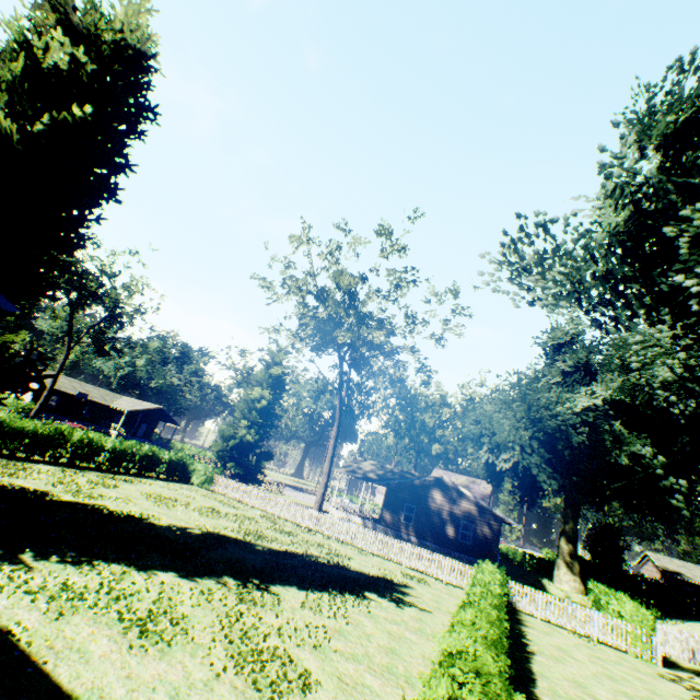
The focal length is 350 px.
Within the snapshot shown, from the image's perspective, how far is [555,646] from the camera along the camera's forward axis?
14.8 m

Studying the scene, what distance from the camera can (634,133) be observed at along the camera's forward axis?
9.40 meters

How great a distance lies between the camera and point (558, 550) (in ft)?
112

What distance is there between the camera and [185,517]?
698 inches

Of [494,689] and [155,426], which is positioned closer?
[494,689]

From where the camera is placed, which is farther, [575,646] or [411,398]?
[411,398]

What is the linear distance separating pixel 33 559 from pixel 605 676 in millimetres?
19183

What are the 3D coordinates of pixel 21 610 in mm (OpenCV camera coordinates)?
(-6273, 4978, 6680)

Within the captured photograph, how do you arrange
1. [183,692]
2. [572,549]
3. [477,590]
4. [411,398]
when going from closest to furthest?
[183,692]
[477,590]
[572,549]
[411,398]

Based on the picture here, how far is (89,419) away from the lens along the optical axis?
5409cm

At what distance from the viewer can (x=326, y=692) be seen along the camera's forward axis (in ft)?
22.9

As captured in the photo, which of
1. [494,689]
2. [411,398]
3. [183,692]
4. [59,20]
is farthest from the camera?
[411,398]

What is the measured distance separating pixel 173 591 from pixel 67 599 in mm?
2518

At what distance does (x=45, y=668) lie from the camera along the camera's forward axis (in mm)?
5465

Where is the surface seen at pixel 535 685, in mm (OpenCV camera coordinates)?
(5479, 9907, 10344)

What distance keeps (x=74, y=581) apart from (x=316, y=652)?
19.6ft

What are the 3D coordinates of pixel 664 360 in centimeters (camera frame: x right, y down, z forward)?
(1358, 45, 1512)

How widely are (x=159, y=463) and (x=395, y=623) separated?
23.3m

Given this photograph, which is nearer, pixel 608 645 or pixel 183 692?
pixel 183 692

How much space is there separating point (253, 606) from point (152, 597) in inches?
107

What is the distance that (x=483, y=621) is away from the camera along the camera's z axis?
834cm

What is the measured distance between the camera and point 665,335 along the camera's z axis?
15656 millimetres

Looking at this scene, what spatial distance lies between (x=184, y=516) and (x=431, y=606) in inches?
496
